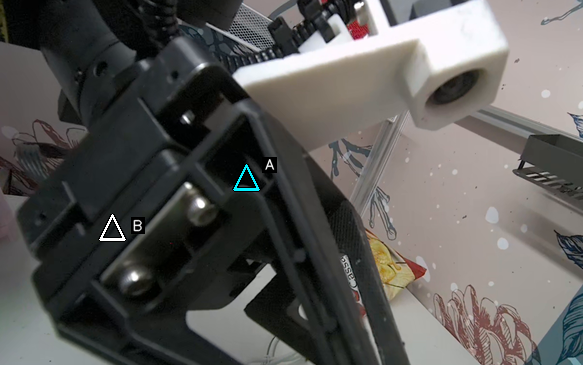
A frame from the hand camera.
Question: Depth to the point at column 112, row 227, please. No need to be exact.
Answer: 8 centimeters.

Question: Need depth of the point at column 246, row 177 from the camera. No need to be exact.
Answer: 8 centimeters.

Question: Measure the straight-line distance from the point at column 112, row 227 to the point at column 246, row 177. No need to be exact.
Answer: 3 centimeters.

